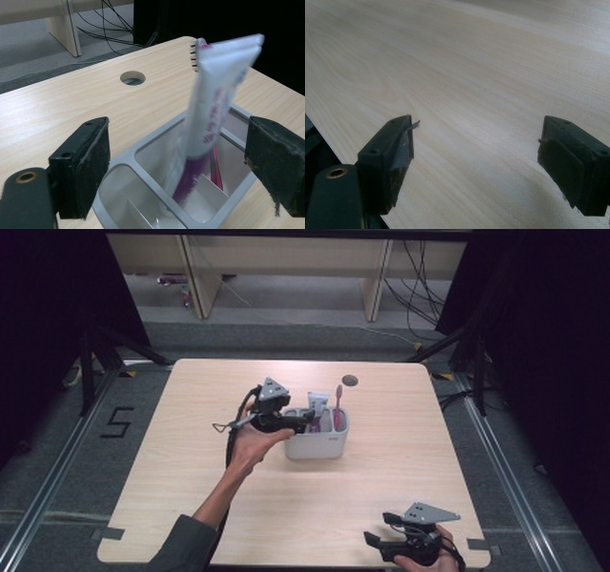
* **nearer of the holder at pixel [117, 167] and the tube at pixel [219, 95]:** The tube
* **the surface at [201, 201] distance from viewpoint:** 0.238 metres
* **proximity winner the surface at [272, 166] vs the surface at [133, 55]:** The surface at [272, 166]
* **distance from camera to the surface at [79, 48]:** 1.601 metres
